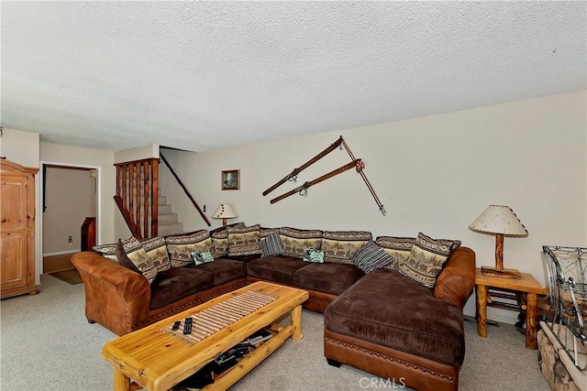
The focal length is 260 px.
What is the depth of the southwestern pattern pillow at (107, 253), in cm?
286.9
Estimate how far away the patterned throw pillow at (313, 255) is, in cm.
356.2
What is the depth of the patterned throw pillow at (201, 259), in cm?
353.7
